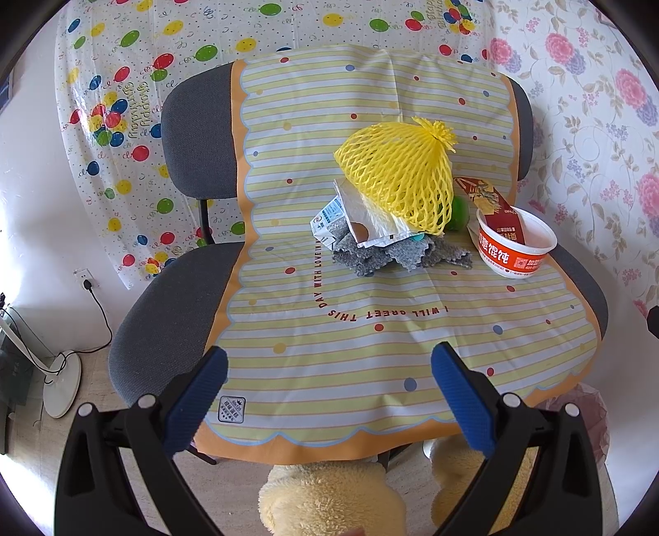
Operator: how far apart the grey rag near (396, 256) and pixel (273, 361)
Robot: Roughly 7.7 inches.
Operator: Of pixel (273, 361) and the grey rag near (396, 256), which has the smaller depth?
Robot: Pixel (273, 361).
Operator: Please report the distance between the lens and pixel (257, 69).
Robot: Roughly 12.4 inches.
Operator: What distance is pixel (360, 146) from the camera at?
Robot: Roughly 11.5 inches.
